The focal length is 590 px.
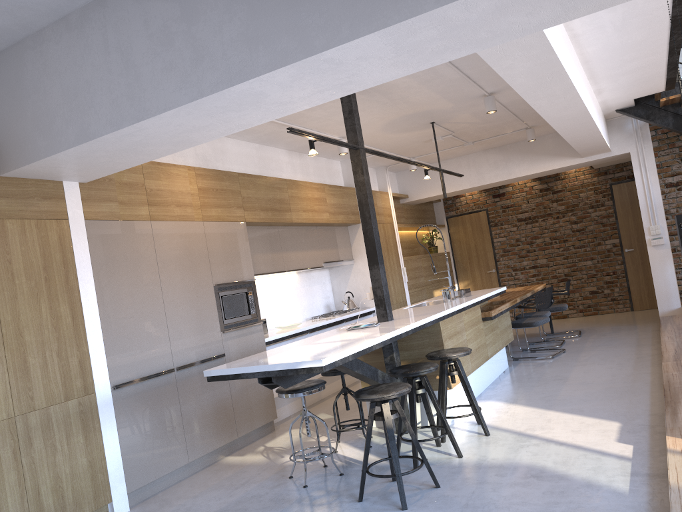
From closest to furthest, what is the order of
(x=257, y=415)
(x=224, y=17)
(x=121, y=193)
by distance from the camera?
(x=224, y=17)
(x=121, y=193)
(x=257, y=415)

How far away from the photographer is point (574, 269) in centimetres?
1007

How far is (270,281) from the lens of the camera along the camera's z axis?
686cm

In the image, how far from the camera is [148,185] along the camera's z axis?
4.60 meters

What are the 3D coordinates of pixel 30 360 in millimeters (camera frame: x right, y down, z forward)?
(-1859, 570, 3540)

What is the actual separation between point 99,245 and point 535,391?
3923 millimetres

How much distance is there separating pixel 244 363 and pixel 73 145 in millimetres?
1539

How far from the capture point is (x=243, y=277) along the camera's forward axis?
17.9ft

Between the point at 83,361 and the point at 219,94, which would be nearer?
the point at 219,94

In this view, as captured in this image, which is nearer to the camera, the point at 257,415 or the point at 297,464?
the point at 297,464

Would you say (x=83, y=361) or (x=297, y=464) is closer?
(x=83, y=361)

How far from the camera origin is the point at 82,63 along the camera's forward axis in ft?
10.3

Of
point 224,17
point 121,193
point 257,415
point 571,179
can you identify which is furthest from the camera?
point 571,179

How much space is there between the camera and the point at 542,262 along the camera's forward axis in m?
10.3

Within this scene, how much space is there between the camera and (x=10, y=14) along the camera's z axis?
10.1 feet

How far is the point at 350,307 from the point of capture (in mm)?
7659

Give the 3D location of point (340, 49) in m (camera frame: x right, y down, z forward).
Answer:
(0.00, -0.90, 2.47)

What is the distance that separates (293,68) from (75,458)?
276cm

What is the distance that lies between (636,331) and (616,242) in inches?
96.3

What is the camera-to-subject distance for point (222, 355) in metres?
5.00

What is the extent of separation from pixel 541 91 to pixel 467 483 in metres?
2.79

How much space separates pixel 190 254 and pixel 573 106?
3448 millimetres

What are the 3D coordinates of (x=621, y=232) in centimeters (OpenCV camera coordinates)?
(460, -54, 968)
